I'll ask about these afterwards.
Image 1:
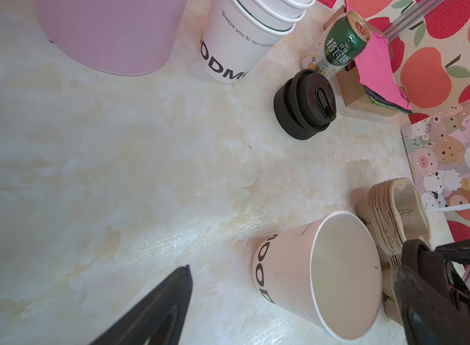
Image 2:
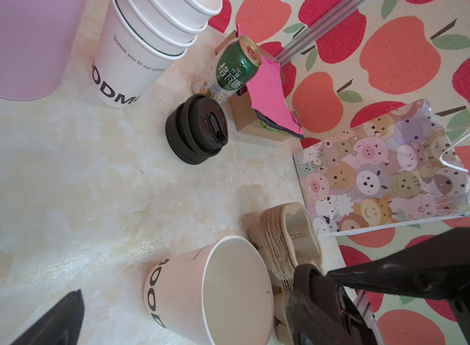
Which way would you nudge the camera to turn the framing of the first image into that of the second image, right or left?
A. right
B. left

A. right

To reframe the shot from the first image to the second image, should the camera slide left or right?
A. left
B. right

B. right

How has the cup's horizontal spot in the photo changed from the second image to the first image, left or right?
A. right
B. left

A. right

